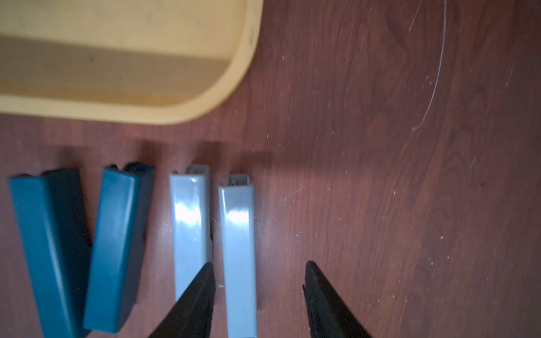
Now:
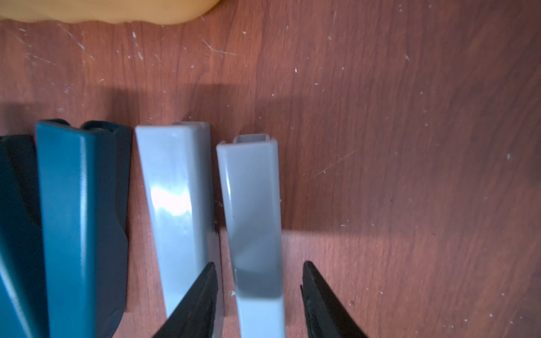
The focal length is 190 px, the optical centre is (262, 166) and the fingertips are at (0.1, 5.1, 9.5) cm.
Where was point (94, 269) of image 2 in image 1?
[125, 266]
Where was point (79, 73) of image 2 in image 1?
[120, 128]
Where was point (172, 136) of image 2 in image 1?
[192, 181]
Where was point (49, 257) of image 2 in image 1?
[96, 257]
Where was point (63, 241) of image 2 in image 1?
[109, 245]
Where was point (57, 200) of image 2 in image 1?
[109, 219]
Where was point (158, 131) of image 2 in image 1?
[184, 177]
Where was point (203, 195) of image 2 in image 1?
[207, 215]
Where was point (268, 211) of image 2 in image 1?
[247, 226]
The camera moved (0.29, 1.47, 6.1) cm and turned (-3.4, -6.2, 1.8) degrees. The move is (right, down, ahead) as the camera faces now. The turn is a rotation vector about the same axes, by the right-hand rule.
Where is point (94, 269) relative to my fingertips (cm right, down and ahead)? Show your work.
Match in image 1: (125, 266)
Lens distortion: small
With the camera's turn undone = (125, 266) rotated by (3.4, 6.2, -1.8) degrees = (160, 250)
Disparity in x = 160 - 94 = 66 px
Pixels from centre = 160 - 262 = -102 px
Depth = (focal length * move right - pixels from centre * move ahead) / disparity = (190 * 0.29 - (-102) * 6.1) / 66 = (55.1 - (-622.2)) / 66 = 677.3 / 66 = 10.3 cm
Right of the camera ≈ -9.1 cm
Down from the camera ≈ 5.3 cm
Offset = (right, down, depth) - fingertips = (-9.1, 5.3, 10.3) - (0.1, 5.1, 9.5) = (-9.2, 0.2, 0.8) cm
Between the fingers? no
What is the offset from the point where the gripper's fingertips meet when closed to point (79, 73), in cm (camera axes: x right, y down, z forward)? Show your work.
Match in image 1: (120, 128)
Lens distortion: small
With the camera's turn undone = (120, 128) rotated by (3.4, 6.2, -1.8) degrees = (147, 123)
Disparity in x = 147 - 79 = 68 px
Pixels from centre = 147 - 262 = -115 px
Depth = (focal length * move right - pixels from centre * move ahead) / disparity = (190 * 0.29 - (-115) * 6.1) / 68 = (55.1 - (-701.5)) / 68 = 756.6 / 68 = 11.1 cm
Right of the camera ≈ -10.8 cm
Down from the camera ≈ -5.1 cm
Offset = (right, down, depth) - fingertips = (-10.8, -5.1, 11.1) - (0.1, 5.1, 9.5) = (-10.9, -10.2, 1.6) cm
Between the fingers? no
